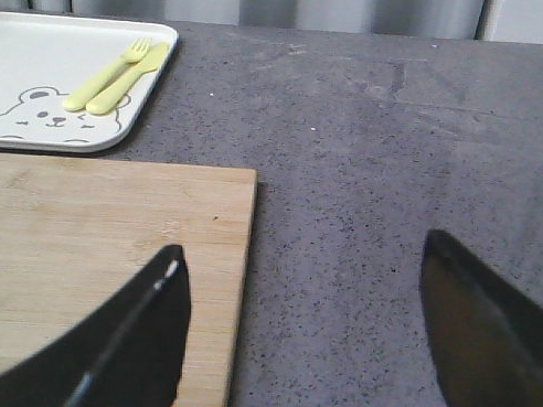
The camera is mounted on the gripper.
What's the z-distance of the yellow plastic fork seen at x=75, y=103 from the camera (inches)?
=> 20.0 inches
How far is the yellow plastic fork seen at x=75, y=103 laterally from where the fingertips are (inches)?
=> Left by 8.4 inches
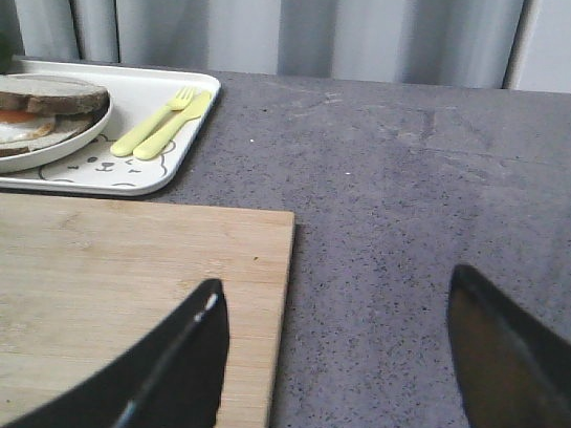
What's the z-distance of the white tray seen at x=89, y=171 from the camera (inches)?
=> 19.2 inches
How far is the round white plate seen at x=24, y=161 laterally from where the fingertips are (inches)?
=> Left by 11.0 inches
